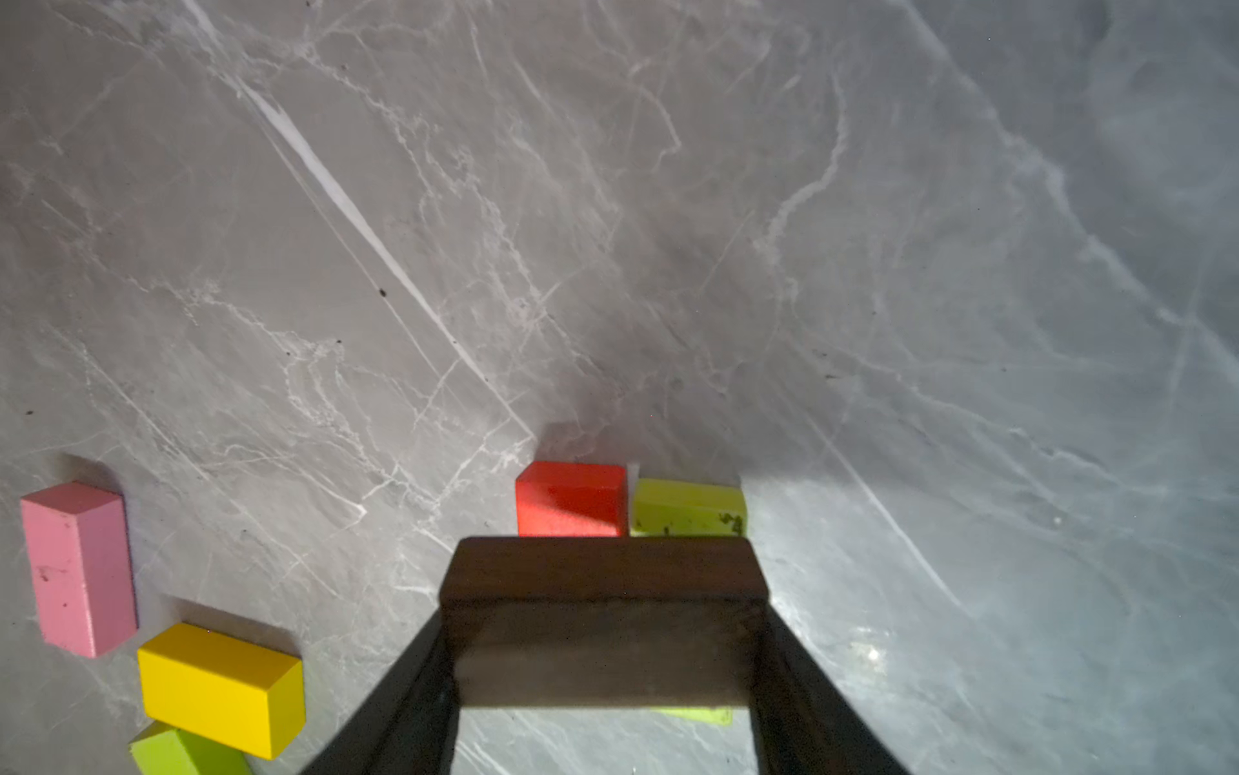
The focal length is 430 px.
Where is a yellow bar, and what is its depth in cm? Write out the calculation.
Position in the image: (221, 687)
Opposite edges: (139, 663), (304, 715)
Apparent size = sqrt((304 - 139)**2 + (715 - 663)**2) = 173 px
Real size ~ 6.5 cm
Depth = focal length * real size / apparent size = 430 * 6.5 / 173 = 16.2 cm
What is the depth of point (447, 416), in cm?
13.9
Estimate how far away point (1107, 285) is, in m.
0.099
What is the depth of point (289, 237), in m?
0.140
